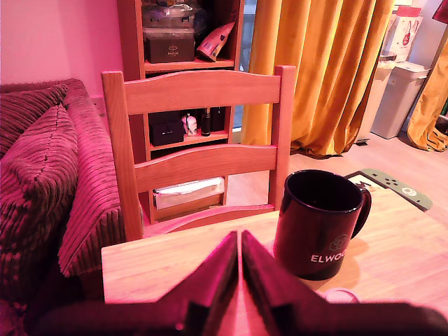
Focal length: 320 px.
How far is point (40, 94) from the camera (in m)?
1.137
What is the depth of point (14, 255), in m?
0.613
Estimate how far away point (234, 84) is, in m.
0.545
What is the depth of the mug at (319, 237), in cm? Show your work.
Physical size ≈ 12.2 cm
Edges: (312, 279), (331, 173)
Size in pixels = √((331 − 312)² + (279 − 173)²) = 108 px
Distance = focal length × physical size / size in pixels = 320 × 12.2 / 108 = 36.1 cm
